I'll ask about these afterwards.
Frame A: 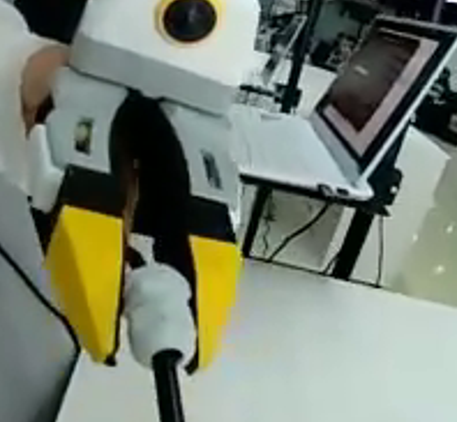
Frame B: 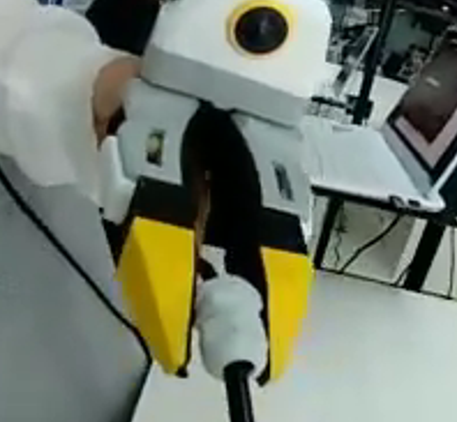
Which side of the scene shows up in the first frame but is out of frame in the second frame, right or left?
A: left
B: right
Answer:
B: right
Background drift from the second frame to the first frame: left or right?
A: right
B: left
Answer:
B: left
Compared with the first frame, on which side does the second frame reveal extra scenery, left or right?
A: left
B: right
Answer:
A: left
